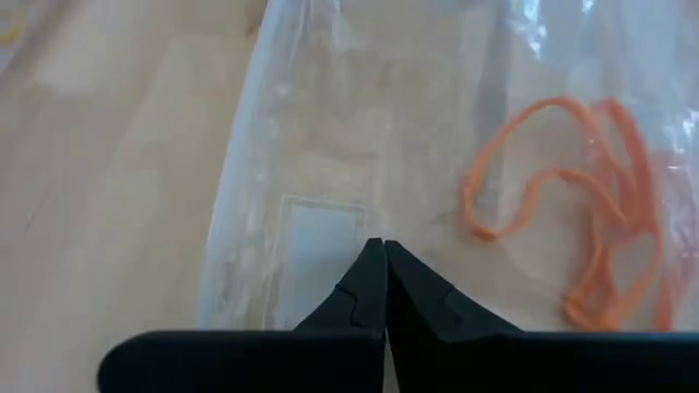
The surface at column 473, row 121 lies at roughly 0.119 meters from the camera.
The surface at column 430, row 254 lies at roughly 0.106 meters from the camera.
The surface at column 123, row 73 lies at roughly 0.120 meters from the camera.
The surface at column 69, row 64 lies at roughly 0.119 meters from the camera.
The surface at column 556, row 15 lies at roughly 0.138 meters from the camera.
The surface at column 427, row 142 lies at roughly 0.116 meters from the camera.
